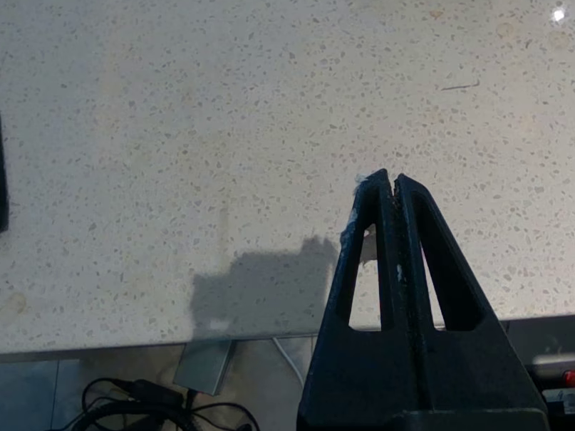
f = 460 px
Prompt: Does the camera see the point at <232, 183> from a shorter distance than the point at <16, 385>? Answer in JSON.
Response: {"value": true}

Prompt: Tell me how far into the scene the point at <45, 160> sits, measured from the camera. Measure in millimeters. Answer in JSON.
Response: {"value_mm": 336}

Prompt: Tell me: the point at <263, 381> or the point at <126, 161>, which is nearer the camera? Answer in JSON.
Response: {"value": "point at <126, 161>"}

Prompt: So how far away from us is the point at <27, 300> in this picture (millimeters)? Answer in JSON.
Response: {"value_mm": 313}

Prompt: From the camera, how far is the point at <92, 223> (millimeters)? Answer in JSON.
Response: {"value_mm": 317}

